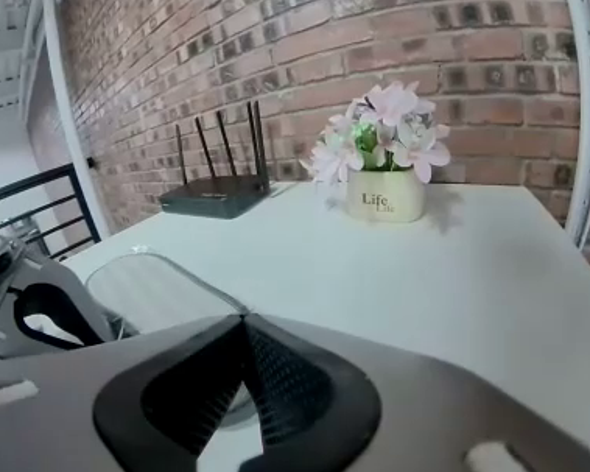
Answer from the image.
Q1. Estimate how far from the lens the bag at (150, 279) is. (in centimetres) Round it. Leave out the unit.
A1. 29

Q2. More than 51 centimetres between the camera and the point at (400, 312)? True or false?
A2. False.

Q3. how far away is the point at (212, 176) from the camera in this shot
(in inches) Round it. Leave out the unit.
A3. 25

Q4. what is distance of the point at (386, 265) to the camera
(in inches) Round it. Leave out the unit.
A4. 11

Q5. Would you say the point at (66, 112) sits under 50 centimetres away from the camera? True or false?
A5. False.

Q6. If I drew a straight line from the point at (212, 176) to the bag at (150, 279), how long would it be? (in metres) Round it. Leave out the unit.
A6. 0.42

